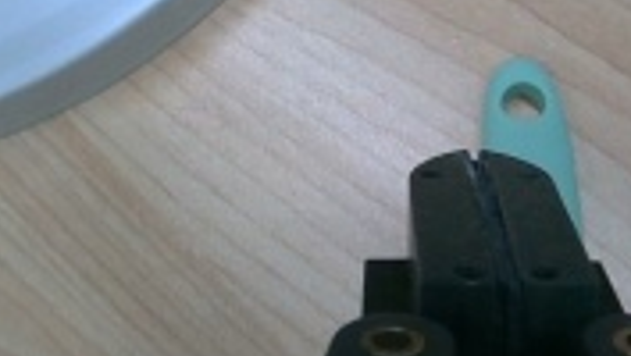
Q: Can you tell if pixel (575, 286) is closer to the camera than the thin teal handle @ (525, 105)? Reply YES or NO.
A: YES
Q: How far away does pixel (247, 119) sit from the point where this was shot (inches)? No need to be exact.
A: It's about 6 inches away.
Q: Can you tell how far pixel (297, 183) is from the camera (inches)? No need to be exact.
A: About 6 inches.
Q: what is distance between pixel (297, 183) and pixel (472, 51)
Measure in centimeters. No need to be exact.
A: I'd say 4 centimeters.
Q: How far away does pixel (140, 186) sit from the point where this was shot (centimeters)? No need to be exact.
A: I'd say 15 centimeters.
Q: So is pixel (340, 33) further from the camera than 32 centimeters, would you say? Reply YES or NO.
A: NO
